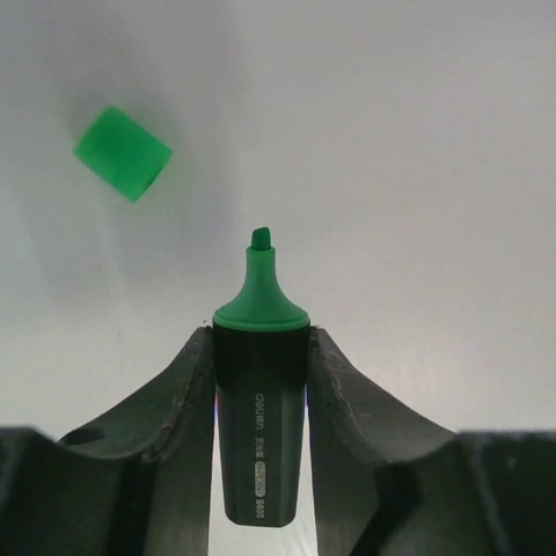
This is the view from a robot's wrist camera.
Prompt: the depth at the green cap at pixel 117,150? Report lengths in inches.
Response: About 7.7 inches from the camera.

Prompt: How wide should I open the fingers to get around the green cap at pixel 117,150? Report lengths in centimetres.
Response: I'd put it at 3.2 centimetres.

